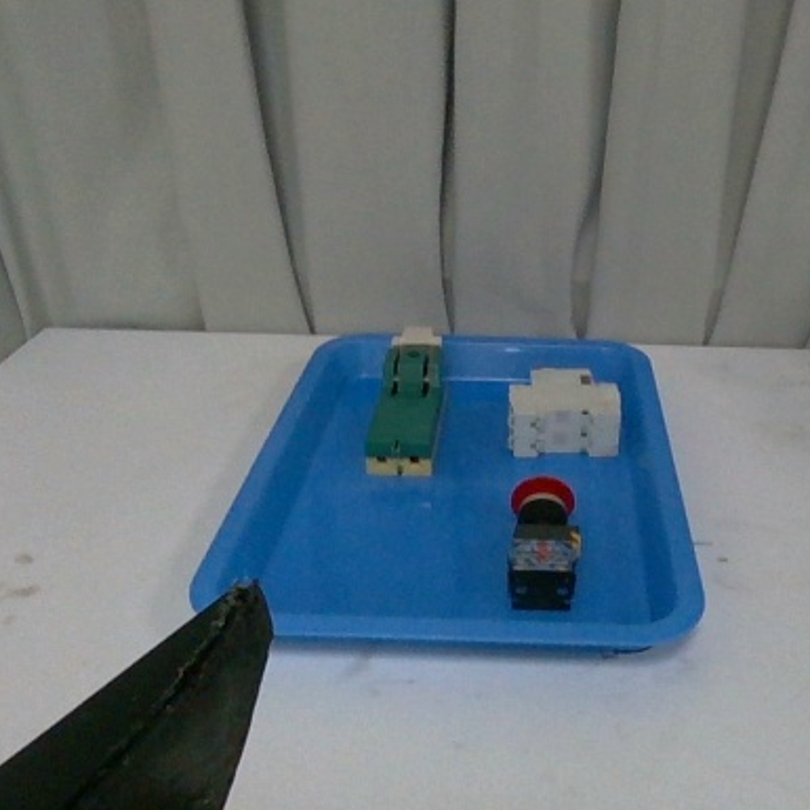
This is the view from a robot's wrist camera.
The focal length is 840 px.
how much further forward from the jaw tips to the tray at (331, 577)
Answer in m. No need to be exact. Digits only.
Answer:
0.29
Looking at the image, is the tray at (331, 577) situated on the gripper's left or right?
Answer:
left
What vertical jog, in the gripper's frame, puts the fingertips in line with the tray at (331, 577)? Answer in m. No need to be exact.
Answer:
down 0.25
